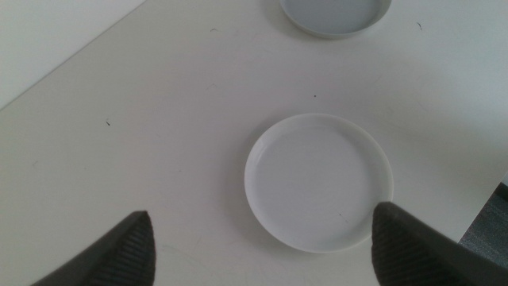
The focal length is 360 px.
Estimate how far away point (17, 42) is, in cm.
50.3
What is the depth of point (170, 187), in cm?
48.9
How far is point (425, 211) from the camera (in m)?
0.451
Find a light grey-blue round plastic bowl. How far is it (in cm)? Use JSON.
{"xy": [336, 17], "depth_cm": 60.4}
